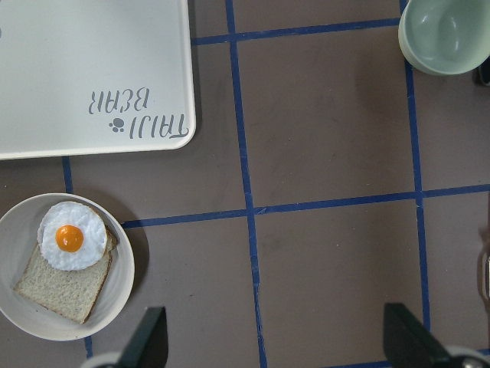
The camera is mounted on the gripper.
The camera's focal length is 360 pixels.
The left/right gap between the gripper fingers and the plate at (19,224) measures 31.9 centimeters left.
To be level with the plate at (19,224), the gripper must still advance 31.5 centimeters.
